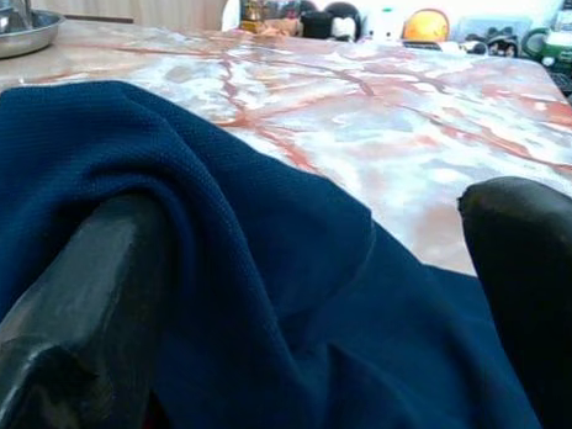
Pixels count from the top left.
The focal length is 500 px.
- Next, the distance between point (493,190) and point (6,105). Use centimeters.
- About 8.8 cm.
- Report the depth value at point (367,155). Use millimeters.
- About 381 mm.
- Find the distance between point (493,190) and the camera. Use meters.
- About 0.095 m.
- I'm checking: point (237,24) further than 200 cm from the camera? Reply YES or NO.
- NO.
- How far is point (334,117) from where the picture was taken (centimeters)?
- About 44.8 cm.
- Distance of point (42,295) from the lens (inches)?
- About 2.3 in.
